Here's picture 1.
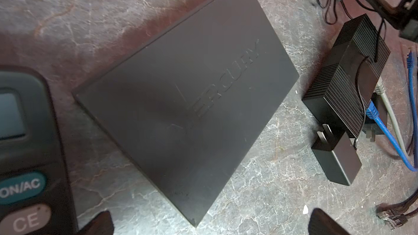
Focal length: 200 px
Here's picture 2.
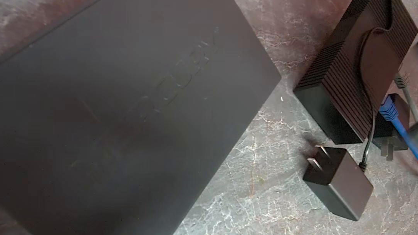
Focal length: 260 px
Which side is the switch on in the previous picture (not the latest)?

right

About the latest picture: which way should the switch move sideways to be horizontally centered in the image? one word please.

right

